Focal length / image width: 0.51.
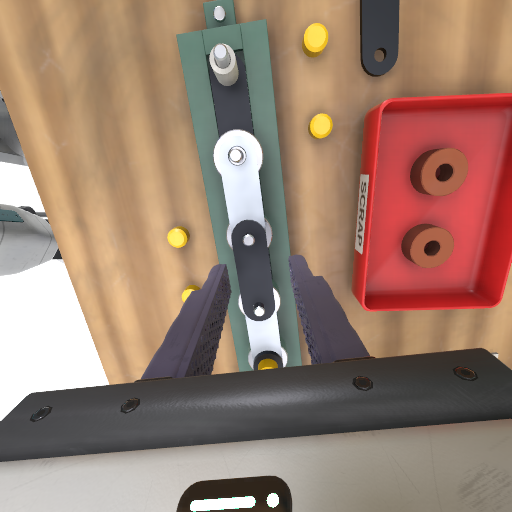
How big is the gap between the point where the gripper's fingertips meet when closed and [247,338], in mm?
112

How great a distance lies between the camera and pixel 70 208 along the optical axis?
0.876 ft

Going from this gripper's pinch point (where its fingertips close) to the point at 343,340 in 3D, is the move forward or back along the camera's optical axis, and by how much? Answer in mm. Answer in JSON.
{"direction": "back", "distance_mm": 109}

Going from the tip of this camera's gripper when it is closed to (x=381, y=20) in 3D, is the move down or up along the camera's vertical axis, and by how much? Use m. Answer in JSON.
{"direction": "up", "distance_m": 0.199}

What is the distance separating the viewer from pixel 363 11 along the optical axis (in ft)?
0.698

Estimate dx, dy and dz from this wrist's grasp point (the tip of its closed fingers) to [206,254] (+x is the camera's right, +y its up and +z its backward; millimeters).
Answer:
(-53, 16, -72)

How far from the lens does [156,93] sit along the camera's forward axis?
0.774ft

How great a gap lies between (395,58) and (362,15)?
1.64 inches

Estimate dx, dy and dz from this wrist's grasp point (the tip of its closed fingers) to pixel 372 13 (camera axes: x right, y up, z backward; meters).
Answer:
(0.088, 0.203, -0.005)

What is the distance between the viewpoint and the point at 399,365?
2.76 inches

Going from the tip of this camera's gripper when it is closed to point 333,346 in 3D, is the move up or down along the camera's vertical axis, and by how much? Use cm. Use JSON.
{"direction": "down", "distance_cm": 1.8}

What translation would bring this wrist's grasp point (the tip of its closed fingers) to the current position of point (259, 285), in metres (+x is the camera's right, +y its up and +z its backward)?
(0.000, -0.011, -0.027)

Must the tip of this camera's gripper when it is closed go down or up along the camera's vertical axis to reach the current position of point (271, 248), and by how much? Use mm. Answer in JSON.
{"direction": "up", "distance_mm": 21}

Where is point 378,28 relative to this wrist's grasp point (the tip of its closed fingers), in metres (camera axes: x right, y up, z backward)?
(0.094, 0.194, -0.008)

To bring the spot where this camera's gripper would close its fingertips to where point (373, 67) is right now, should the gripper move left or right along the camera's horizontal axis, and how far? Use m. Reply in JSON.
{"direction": "right", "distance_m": 0.094}

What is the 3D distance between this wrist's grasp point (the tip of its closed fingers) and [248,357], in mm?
107

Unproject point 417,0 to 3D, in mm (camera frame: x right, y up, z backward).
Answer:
(127, 200, -214)

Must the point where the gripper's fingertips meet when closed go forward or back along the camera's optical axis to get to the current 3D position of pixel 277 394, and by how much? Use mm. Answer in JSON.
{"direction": "back", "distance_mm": 141}

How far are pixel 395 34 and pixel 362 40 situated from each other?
26 mm

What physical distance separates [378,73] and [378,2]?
48mm
